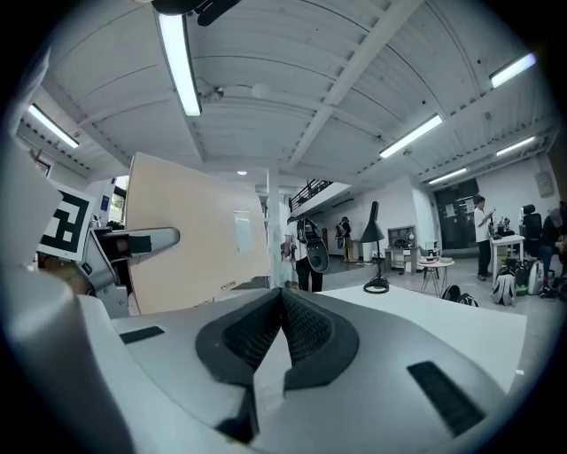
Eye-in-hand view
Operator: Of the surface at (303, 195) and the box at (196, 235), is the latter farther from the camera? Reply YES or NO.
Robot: NO
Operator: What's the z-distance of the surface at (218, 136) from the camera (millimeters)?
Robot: About 2055 millimeters
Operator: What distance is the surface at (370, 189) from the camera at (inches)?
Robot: About 170.4 inches
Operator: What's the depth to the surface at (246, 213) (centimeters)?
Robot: About 34.0 centimeters
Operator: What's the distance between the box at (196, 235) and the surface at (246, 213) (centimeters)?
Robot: About 14.9 centimeters
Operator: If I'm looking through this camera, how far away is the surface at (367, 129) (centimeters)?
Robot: About 189.0 centimeters
